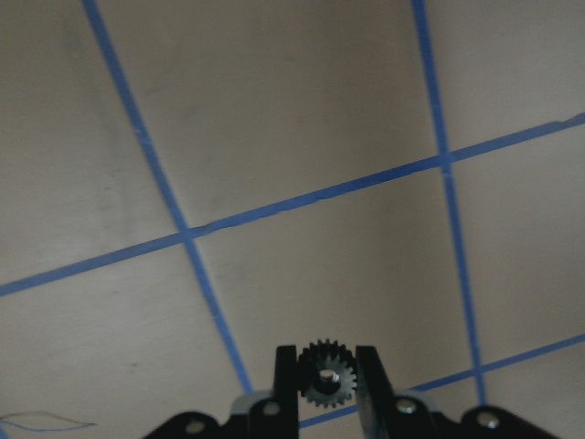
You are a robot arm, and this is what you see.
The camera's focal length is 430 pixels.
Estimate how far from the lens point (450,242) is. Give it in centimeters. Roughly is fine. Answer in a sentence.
Relative to the camera, point (450,242) sits at a depth of 40 cm.
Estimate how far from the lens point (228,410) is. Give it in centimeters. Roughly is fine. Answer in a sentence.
Relative to the camera, point (228,410) sits at a depth of 43 cm.
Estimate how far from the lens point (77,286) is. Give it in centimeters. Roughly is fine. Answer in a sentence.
Relative to the camera, point (77,286) sits at a depth of 37 cm.
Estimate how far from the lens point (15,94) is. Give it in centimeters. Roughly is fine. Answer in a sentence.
Relative to the camera, point (15,94) sits at a depth of 32 cm.
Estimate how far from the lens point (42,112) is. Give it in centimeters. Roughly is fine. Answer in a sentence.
Relative to the camera, point (42,112) sits at a depth of 33 cm.
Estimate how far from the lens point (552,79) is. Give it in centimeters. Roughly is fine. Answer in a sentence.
Relative to the camera, point (552,79) sits at a depth of 36 cm.
